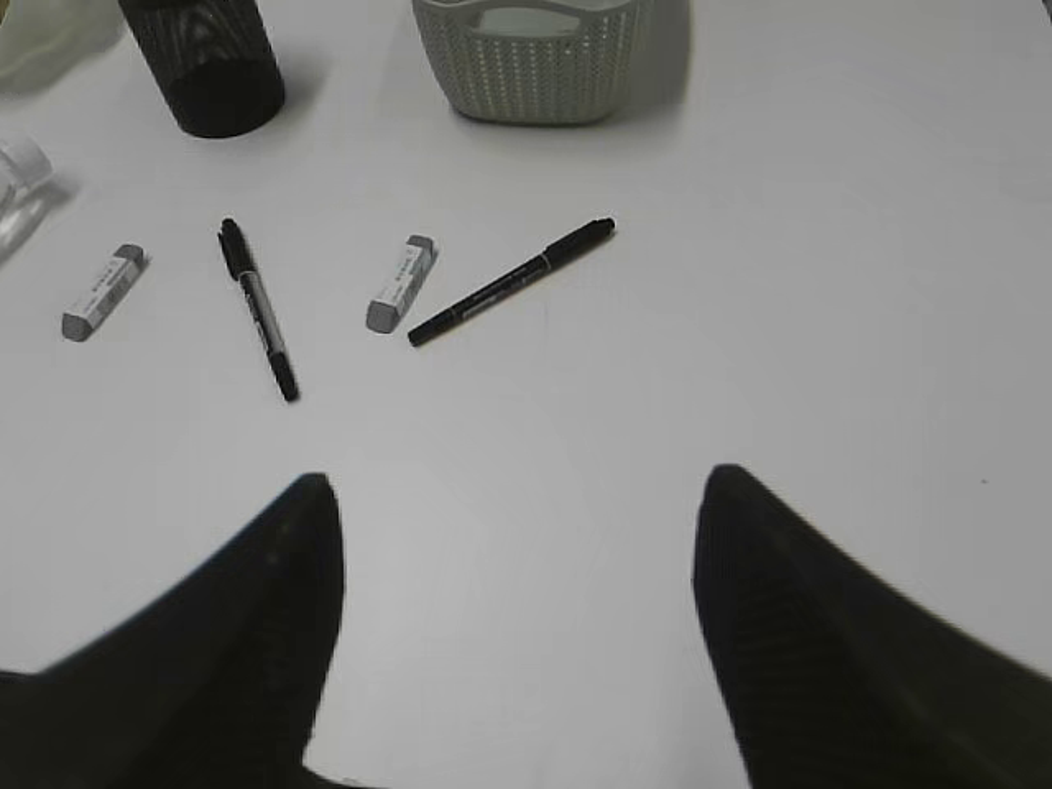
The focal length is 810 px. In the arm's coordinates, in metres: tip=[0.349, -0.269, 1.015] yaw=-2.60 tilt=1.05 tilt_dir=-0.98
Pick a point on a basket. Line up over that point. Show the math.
Basket: pixel (513, 61)
Where the gripper would land: (566, 787)
Gap right in the picture: about -0.011 m
Gap up in the picture: about 0.373 m
Picture right, in the arm's axes = (cos(yaw), sin(yaw)) = (cos(-2.60), sin(-2.60)) = (-0.857, -0.516)
Picture up, in the arm's axes = (-sin(yaw), cos(yaw)) = (0.516, -0.857)
Move = gap right * picture right + gap up * picture up = -0.011 * (-0.857, -0.516) + 0.373 * (0.516, -0.857) = (0.202, -0.314) m
New position = tip + move = (0.349, -0.269) + (0.202, -0.314) = (0.551, -0.583) m
Length of the move = sqrt(0.202^2 + (-0.314)^2) = 0.373 m
Lined up already (within 0.02 m)? 0.373 >= 0.02, so no
